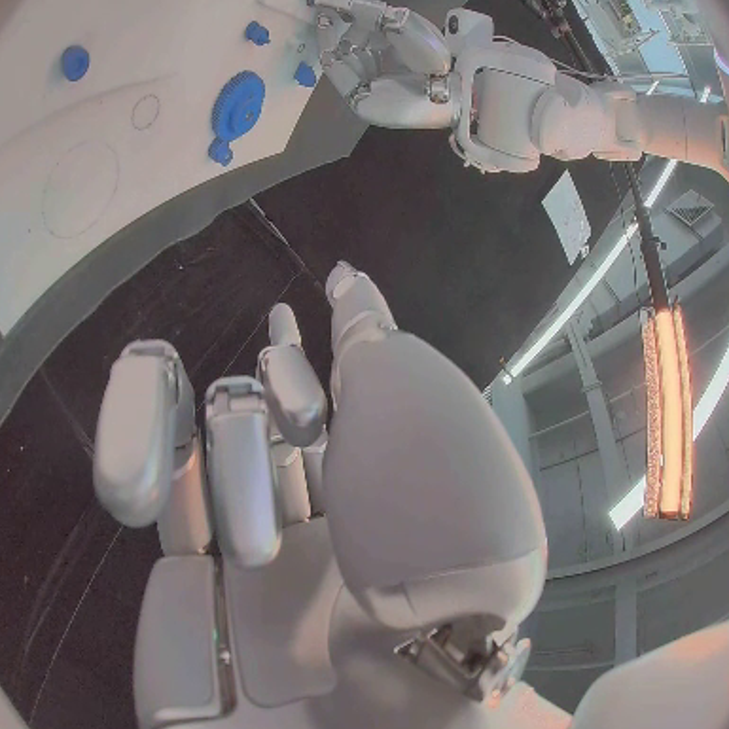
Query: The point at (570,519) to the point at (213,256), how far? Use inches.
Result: It's about 127.6 inches.
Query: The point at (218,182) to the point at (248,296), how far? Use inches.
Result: It's about 24.3 inches.
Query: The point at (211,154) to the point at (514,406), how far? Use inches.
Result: It's about 113.0 inches.
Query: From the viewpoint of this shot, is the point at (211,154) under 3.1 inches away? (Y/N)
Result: N.
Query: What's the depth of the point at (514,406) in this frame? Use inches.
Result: Somewhere near 95.4 inches.
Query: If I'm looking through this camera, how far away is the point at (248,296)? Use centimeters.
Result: 83.4 centimeters from the camera.
